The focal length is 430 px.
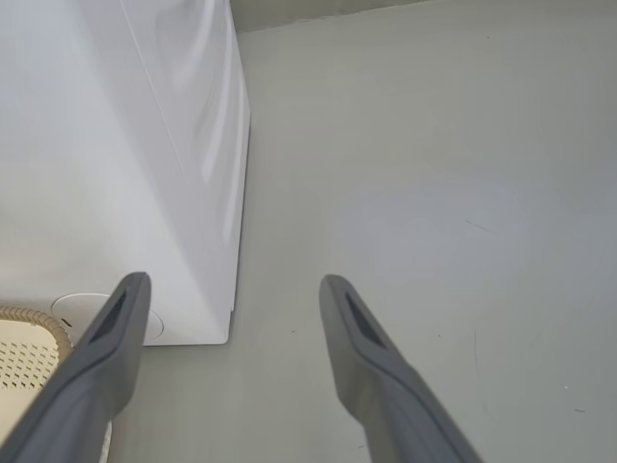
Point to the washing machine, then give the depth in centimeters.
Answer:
(55, 120), 20.8 centimeters

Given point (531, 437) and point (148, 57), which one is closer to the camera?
point (148, 57)

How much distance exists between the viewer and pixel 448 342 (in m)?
0.445

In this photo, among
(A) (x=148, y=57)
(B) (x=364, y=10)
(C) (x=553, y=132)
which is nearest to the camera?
(A) (x=148, y=57)

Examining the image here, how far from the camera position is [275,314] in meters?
0.473

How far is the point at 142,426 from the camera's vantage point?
405mm

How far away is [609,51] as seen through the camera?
0.712 m

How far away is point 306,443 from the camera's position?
392 mm

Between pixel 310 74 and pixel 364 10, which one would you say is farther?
pixel 364 10

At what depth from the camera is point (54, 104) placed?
0.201 meters

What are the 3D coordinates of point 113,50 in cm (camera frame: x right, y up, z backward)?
(-10.1, 9.6, -20.5)

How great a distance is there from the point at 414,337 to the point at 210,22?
1.250ft

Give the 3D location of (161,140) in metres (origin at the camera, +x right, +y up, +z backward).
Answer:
(-0.096, 0.061, -0.270)

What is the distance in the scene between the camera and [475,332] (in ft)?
1.477

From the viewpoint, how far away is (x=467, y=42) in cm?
76.7

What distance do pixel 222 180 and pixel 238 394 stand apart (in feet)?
0.717

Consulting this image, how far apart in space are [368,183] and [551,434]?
0.322 metres

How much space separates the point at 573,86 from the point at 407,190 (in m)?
0.310
